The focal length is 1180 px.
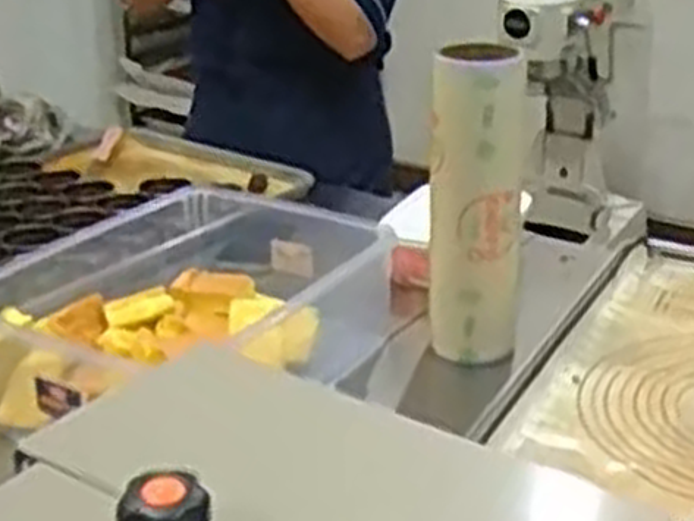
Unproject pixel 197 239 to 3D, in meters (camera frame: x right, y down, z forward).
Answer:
(-0.176, -0.026, 1.416)

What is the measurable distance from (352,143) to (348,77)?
0.11 m

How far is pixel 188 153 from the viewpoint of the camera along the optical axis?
1.79 m

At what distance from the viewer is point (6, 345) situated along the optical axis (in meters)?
1.11

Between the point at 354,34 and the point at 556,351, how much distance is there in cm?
65.3

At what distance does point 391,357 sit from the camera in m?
1.24

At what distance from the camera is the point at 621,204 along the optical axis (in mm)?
2819

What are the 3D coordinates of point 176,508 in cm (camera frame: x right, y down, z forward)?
(-7.0, 10.2, 50.7)

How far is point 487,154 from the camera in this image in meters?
1.12

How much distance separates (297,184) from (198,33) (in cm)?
32.2

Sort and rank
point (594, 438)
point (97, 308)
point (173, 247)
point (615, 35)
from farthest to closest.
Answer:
1. point (615, 35)
2. point (173, 247)
3. point (97, 308)
4. point (594, 438)

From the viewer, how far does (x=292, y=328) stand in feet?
3.83

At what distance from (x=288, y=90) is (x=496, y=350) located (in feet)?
2.24

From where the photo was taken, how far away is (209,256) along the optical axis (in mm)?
1451

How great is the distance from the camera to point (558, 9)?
8.426 feet

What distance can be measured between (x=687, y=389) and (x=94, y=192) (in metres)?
0.81

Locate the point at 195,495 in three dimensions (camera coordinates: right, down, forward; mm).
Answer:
(-63, 98, 514)

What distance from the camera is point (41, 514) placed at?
0.58 m

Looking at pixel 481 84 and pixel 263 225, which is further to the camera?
pixel 263 225

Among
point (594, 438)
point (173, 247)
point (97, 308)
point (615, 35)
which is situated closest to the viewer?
point (594, 438)

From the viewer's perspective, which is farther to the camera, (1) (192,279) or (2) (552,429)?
(1) (192,279)

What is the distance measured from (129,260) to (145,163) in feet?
1.45
